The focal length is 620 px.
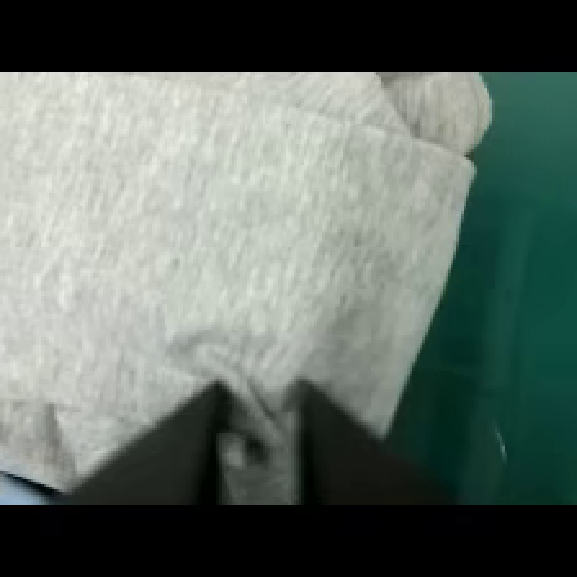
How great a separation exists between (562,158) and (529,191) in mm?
15

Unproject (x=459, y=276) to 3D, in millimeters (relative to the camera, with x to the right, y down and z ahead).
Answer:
(65, -7, 210)

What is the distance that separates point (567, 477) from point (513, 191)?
9.4cm

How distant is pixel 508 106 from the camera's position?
0.695ft

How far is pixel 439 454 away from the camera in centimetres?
20.3

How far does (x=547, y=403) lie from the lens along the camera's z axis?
201 mm

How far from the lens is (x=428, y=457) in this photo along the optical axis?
0.203 m

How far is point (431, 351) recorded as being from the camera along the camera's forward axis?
20.9 centimetres

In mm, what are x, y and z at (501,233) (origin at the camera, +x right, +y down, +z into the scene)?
(78, -22, 208)

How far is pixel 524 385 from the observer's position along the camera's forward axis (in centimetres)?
20.3

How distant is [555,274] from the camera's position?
204 millimetres

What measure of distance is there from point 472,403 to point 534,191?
74 millimetres

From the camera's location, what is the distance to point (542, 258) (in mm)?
205

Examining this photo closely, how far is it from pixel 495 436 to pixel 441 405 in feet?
0.064

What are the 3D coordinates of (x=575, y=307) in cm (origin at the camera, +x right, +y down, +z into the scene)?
(10.0, 0.3, 20.1)

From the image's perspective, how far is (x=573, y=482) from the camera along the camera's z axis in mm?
196

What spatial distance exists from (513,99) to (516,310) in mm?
73

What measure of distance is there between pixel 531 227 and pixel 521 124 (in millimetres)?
36
